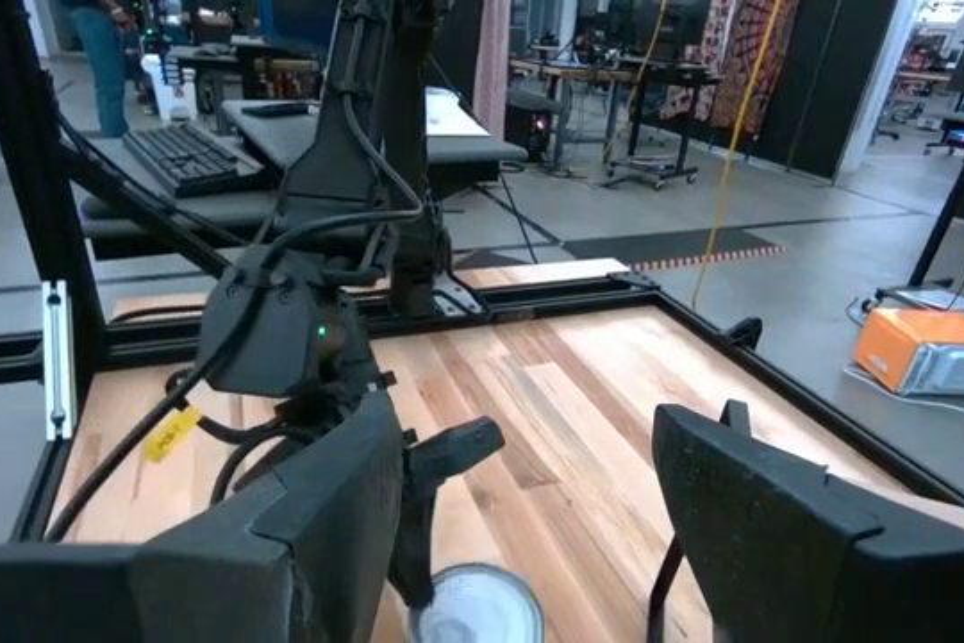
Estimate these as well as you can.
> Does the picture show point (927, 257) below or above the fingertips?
Above.
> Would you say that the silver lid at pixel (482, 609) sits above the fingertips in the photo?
No.
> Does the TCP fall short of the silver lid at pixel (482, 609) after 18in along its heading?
No.
